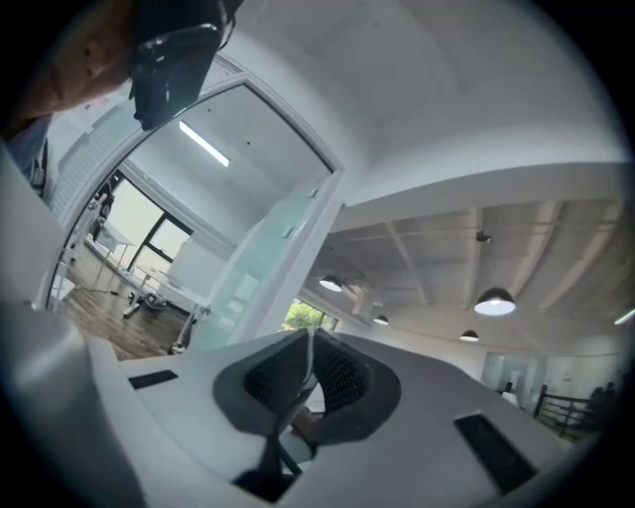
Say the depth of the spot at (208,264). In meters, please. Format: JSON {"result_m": 2.89}
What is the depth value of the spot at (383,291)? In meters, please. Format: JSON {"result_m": 4.84}
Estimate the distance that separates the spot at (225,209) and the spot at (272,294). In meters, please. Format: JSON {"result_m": 3.07}
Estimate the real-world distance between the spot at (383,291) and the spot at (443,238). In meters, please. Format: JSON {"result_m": 2.93}
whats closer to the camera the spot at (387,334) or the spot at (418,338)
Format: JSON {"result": "spot at (418,338)"}
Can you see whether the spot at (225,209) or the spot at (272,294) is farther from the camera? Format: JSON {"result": "spot at (225,209)"}
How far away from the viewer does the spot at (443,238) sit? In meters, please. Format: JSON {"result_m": 2.34}
